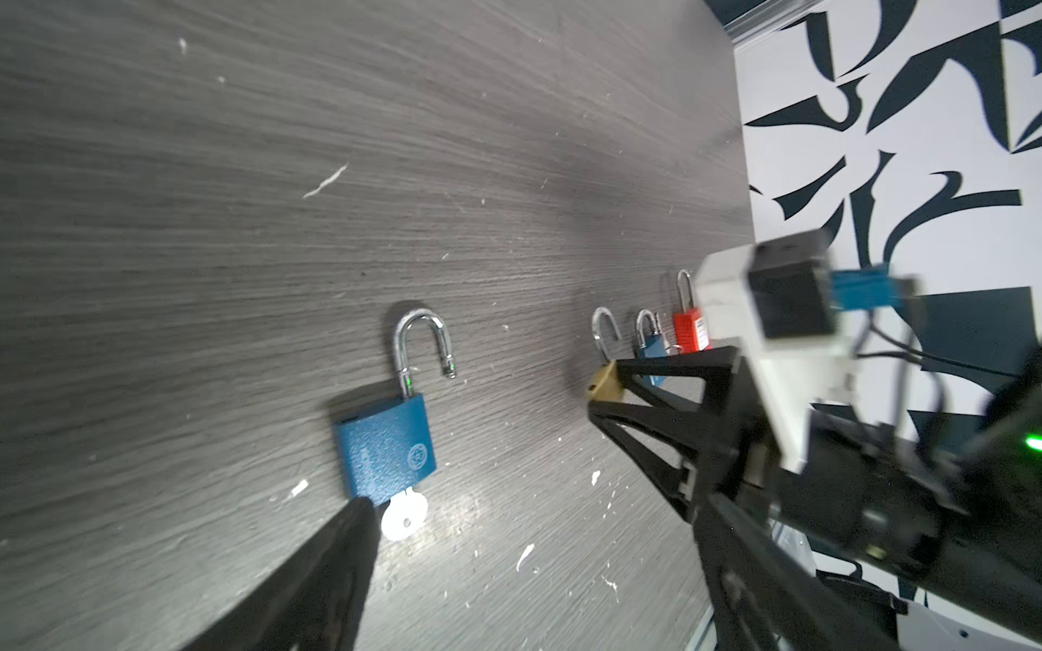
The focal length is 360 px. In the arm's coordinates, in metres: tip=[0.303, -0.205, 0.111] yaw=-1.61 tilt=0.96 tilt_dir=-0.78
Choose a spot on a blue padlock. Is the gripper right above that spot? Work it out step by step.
Blue padlock: pixel (385, 439)
Spot straight below the gripper: (391, 470)
Offset right in the picture ≈ -0.003 m
Offset up in the picture ≈ 0.012 m
Picture right, in the arm's axes = (cos(yaw), sin(yaw)) = (cos(-1.61), sin(-1.61)) = (-0.039, -0.999)
Picture up, in the arm's axes = (-sin(yaw), cos(yaw)) = (0.999, -0.039)
Move = offset right · picture right + offset up · picture up = -0.003 · (-0.039, -0.999) + 0.012 · (0.999, -0.039) = (0.012, 0.003) m
New position = tip + move = (0.303, -0.205) + (0.012, 0.003) = (0.315, -0.202) m
Length of the move = √(0.012² + 0.003²) = 0.012 m
Lined up (within 0.02 m)? 0.012 < 0.02, so yes
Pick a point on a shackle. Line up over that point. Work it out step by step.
Shackle: pixel (418, 315)
Spot straight below the gripper: (391, 470)
Offset right in the picture ≈ 0.011 m
Offset up in the picture ≈ 0.063 m
Picture right, in the arm's axes = (cos(yaw), sin(yaw)) = (cos(-1.61), sin(-1.61)) = (-0.039, -0.999)
Picture up, in the arm's axes = (-sin(yaw), cos(yaw)) = (0.999, -0.039)
Move = offset right · picture right + offset up · picture up = 0.011 · (-0.039, -0.999) + 0.063 · (0.999, -0.039) = (0.063, -0.013) m
New position = tip + move = (0.303, -0.205) + (0.063, -0.013) = (0.366, -0.218) m
Length of the move = √(0.063² + (-0.013)²) = 0.064 m
Already lined up (within 0.02 m)? 0.064 ≥ 0.02, so no
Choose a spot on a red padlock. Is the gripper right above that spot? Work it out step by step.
Red padlock: pixel (689, 324)
Spot straight below the gripper: (391, 470)
Offset right in the picture ≈ 0.297 m
Offset up in the picture ≈ 0.090 m
Picture right, in the arm's axes = (cos(yaw), sin(yaw)) = (cos(-1.61), sin(-1.61)) = (-0.039, -0.999)
Picture up, in the arm's axes = (-sin(yaw), cos(yaw)) = (0.999, -0.039)
Move = offset right · picture right + offset up · picture up = 0.297 · (-0.039, -0.999) + 0.090 · (0.999, -0.039) = (0.078, -0.300) m
New position = tip + move = (0.303, -0.205) + (0.078, -0.300) = (0.381, -0.505) m
Length of the move = √(0.078² + (-0.300)²) = 0.310 m
Lined up (within 0.02 m)? 0.310 ≥ 0.02, so no
